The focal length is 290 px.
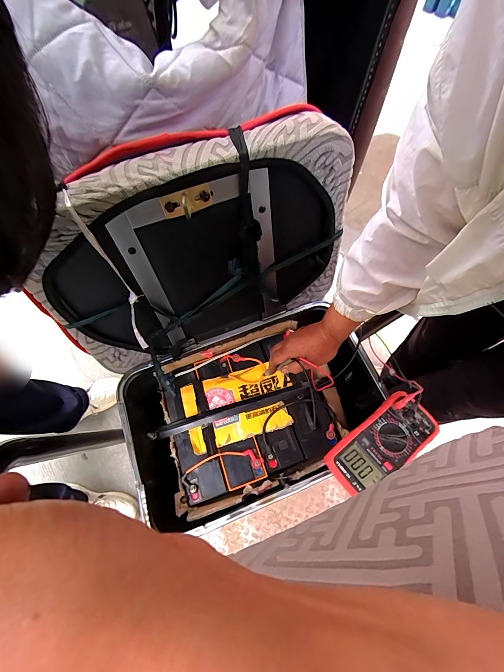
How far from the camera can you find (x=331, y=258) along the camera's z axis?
550mm

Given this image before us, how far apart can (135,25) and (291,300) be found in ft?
1.568

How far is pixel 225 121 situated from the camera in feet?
1.404

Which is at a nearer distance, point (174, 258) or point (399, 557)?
point (399, 557)

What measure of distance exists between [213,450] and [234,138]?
1.701ft

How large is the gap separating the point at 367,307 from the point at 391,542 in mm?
296

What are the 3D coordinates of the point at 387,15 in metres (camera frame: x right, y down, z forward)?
(0.197, -0.464, 0.424)

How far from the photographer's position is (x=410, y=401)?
0.488 meters

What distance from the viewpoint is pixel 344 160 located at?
16.13 inches

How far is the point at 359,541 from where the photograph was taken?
0.195 metres

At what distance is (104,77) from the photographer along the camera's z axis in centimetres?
33.2

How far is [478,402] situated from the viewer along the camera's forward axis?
0.594 m

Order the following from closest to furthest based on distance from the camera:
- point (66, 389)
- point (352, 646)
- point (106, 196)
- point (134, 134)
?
1. point (352, 646)
2. point (106, 196)
3. point (134, 134)
4. point (66, 389)

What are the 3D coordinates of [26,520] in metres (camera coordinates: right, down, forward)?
(-0.052, 0.043, 0.068)

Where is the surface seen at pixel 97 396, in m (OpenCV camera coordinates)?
(-0.549, 0.214, 1.037)

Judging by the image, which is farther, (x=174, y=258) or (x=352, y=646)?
(x=174, y=258)

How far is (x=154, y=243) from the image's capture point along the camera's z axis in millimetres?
409

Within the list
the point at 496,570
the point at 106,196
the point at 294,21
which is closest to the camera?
the point at 496,570

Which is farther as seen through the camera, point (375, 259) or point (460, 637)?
point (375, 259)

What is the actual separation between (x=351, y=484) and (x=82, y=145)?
615 mm

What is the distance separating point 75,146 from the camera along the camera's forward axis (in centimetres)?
39.4

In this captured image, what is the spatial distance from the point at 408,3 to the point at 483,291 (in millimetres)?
460

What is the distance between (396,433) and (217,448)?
324 millimetres
